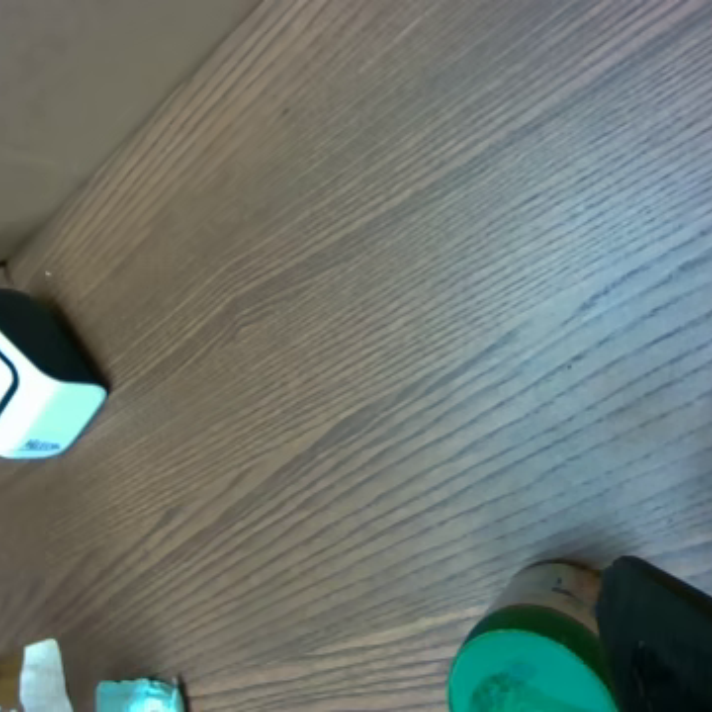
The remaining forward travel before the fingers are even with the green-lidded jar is 0.10 m.
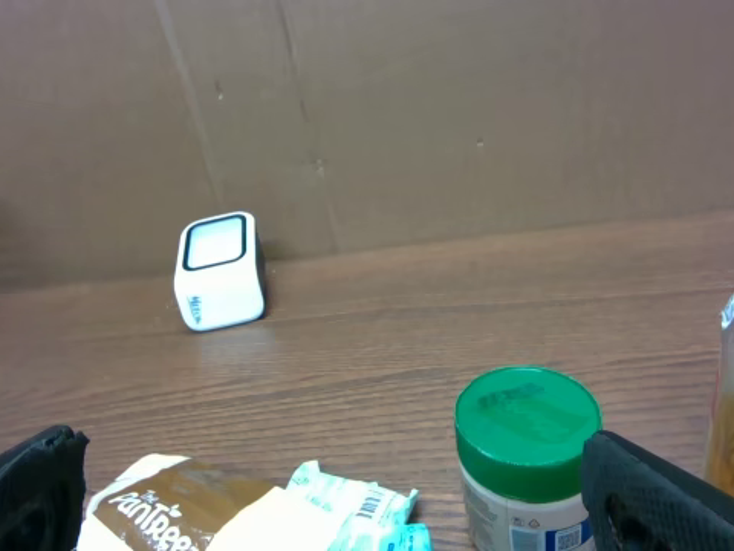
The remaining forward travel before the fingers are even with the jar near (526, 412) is 0.11 m.
